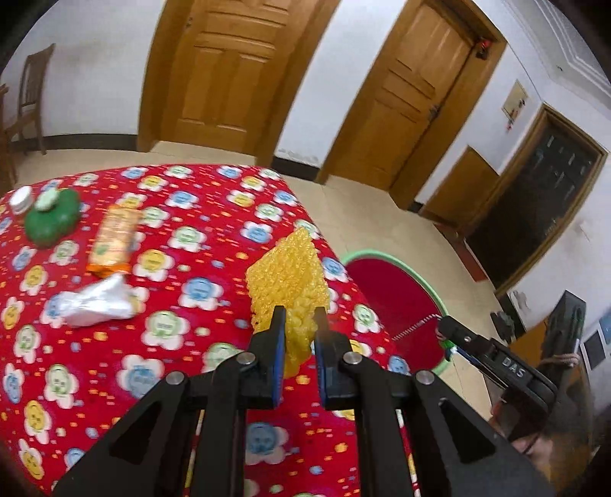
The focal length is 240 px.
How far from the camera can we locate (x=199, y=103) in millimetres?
1272

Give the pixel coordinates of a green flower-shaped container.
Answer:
(52, 220)

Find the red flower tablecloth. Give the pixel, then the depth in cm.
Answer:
(172, 287), 19.6 cm

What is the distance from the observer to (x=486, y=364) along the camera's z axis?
12.3cm

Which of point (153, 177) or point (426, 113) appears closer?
point (153, 177)

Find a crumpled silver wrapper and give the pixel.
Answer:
[96,302]

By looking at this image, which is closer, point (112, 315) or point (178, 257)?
point (112, 315)

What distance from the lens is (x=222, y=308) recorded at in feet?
0.667

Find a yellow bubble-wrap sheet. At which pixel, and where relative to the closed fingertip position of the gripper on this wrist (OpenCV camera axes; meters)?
[286, 283], offset (-0.009, -0.018, 0.001)

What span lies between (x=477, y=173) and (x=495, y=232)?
70.1 centimetres

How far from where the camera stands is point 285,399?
16.5cm

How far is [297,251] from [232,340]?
0.339 feet

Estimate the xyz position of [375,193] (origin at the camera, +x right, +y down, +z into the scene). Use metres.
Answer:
(0.671, -0.551, 2.050)

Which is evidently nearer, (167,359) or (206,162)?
(167,359)

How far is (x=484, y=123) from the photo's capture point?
4.518ft

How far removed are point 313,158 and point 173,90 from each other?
3.767ft

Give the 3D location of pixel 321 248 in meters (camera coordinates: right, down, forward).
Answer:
(0.025, -0.006, 0.310)

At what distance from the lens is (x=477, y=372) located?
0.992m

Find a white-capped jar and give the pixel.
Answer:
(21, 199)

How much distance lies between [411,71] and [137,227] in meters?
2.021

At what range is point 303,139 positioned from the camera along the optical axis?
1441 mm

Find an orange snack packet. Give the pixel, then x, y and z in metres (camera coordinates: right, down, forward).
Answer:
[115, 241], at (-0.184, -0.011, 0.176)

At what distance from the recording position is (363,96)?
1.247 m
